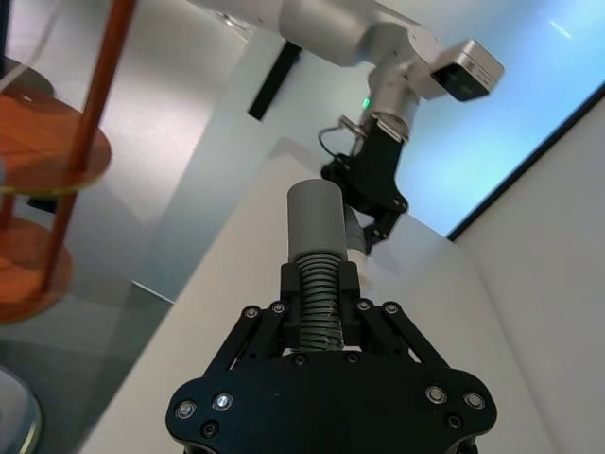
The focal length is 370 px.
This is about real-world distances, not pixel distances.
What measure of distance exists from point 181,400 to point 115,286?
1253 millimetres

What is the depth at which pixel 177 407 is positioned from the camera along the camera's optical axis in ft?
0.337

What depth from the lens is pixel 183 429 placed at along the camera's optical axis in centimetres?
9.6

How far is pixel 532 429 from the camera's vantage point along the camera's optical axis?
519mm

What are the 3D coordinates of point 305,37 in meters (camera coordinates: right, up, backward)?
(0.002, 0.222, -0.433)

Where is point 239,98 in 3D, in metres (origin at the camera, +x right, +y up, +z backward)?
(-0.152, 0.301, -0.873)

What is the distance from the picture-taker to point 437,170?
3.182 feet

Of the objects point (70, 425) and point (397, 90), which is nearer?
point (397, 90)

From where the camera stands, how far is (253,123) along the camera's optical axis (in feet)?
2.959

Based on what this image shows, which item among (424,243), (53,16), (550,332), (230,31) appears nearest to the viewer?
(550,332)

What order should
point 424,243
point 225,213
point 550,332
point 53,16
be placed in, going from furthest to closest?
1. point 53,16
2. point 225,213
3. point 424,243
4. point 550,332

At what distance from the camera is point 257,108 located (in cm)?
87.6

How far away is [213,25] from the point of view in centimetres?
266.1

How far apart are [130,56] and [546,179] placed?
231.1 cm

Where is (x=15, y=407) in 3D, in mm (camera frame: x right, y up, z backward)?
(-600, -376, -767)

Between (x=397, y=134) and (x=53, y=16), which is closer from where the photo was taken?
(x=397, y=134)

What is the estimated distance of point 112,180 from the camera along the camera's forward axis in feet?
5.013

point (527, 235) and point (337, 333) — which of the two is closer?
point (337, 333)

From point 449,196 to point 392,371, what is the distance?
0.975 metres

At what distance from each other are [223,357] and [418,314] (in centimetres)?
51.0

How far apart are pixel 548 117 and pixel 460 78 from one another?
2.332 ft

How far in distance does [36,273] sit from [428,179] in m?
1.138

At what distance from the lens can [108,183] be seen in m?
1.504
